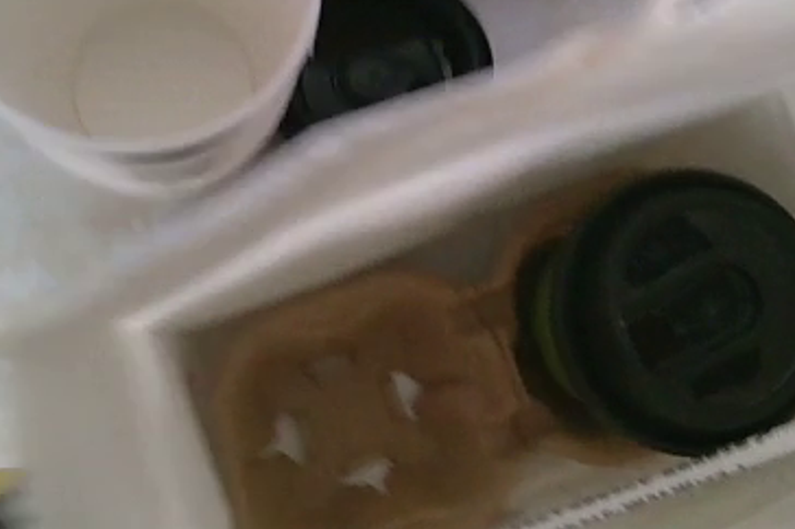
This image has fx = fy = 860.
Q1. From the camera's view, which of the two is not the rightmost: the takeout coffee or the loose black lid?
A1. The loose black lid

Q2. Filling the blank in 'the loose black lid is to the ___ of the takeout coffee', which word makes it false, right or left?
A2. Right

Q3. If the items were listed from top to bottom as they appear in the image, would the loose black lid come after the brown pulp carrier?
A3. No

